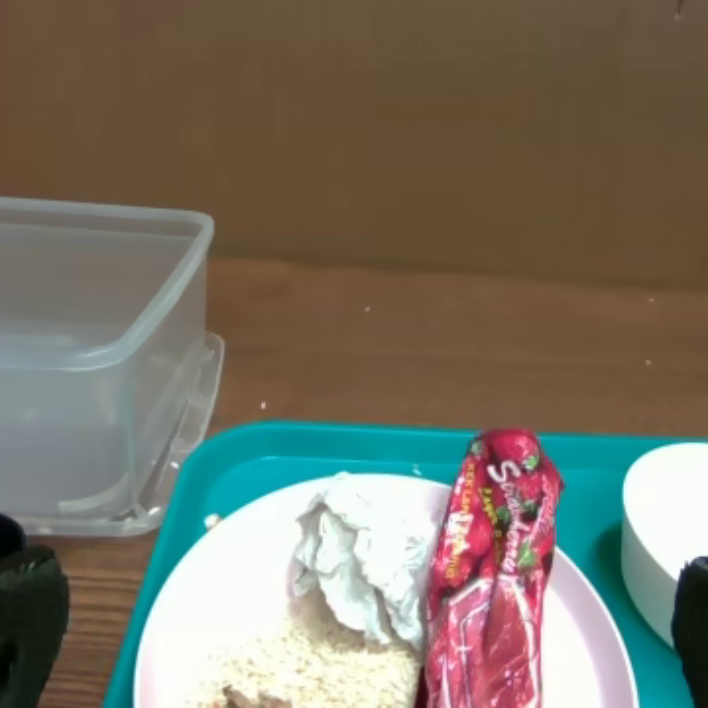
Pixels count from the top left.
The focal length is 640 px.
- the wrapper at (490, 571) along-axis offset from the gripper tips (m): 0.12
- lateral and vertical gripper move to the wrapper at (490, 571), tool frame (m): right: 0.05 / down: 0.11
